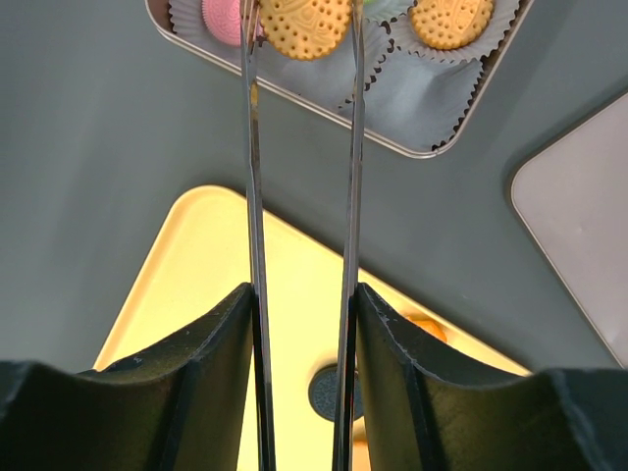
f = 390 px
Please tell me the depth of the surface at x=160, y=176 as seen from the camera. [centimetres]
I'd estimate 27.8 cm.
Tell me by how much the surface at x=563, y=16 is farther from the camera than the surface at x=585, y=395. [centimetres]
by 19.8 cm
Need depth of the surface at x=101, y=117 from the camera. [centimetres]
I'd estimate 27.4 cm.
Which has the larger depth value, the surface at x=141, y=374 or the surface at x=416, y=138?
The more distant is the surface at x=416, y=138.
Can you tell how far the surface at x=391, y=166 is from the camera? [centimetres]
It's about 26.0 cm away.
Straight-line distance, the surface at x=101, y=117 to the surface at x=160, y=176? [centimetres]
They're about 5.9 cm apart.
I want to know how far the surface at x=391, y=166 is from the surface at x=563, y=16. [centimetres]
The distance is about 13.5 cm.
